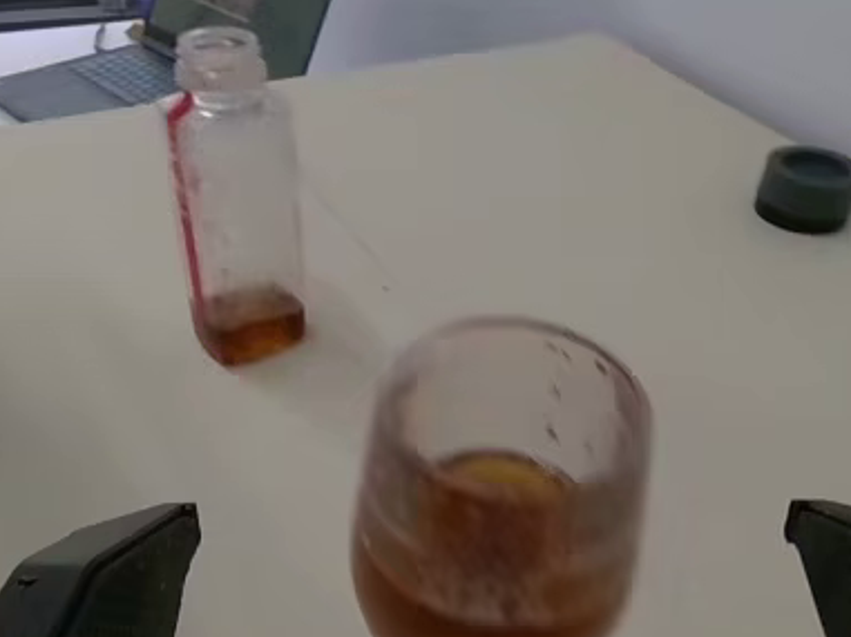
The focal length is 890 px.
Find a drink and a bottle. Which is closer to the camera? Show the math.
Drink: pixel (242, 325), depth: about 46.2 cm
Bottle: pixel (231, 132), depth: about 40.4 cm
Comparison: 40.4 < 46.2
Closer to the camera: bottle
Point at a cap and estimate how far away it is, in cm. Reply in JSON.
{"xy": [807, 191], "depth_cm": 57.5}
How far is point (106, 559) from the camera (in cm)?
8.0
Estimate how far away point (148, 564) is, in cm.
8.7
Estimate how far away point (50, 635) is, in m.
0.068
